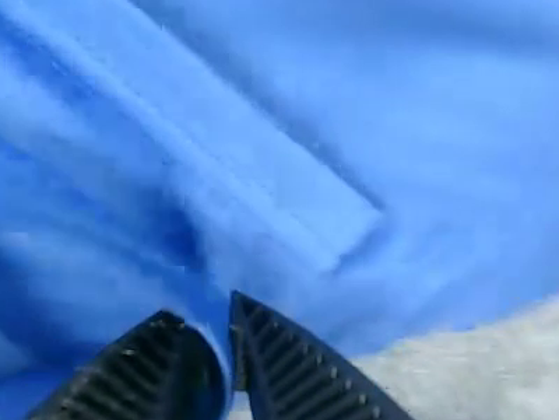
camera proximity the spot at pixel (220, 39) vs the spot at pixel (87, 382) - The spot at pixel (87, 382)
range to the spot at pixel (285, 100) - 12.9 centimeters
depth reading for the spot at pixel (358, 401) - 9.9 centimeters
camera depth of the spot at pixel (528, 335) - 17.0 centimeters
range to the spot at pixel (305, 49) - 12.6 centimeters
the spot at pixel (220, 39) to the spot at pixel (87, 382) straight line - 6.8 centimeters
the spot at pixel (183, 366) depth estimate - 11.0 centimeters
